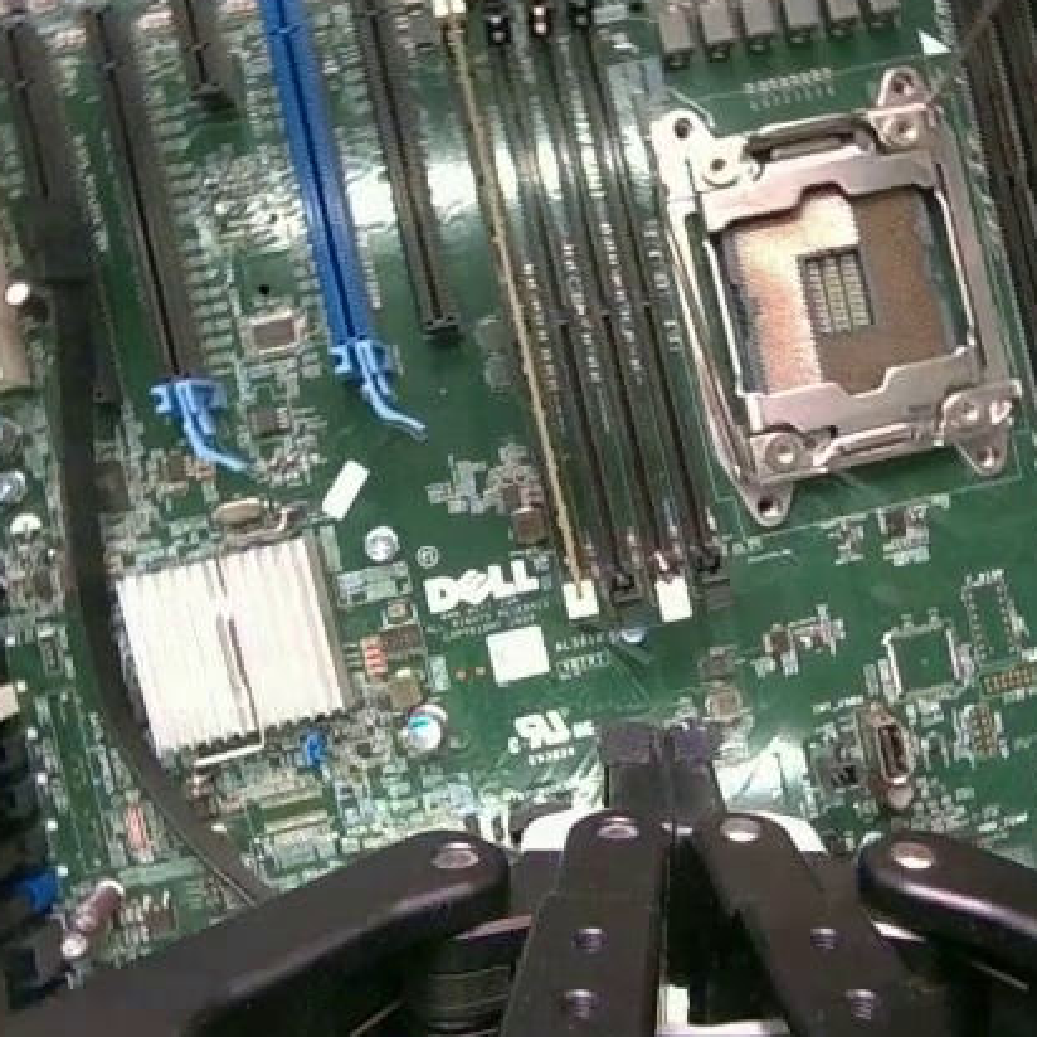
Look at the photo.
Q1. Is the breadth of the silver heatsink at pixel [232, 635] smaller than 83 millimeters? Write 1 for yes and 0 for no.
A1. 1

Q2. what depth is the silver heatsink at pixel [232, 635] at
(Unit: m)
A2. 0.225 meters or so.

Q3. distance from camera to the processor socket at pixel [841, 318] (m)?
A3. Its depth is about 0.242 meters.

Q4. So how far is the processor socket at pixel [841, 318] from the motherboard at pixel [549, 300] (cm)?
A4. approx 7.1 centimeters

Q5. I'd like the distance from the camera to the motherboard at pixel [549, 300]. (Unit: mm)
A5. Its depth is about 237 millimeters.

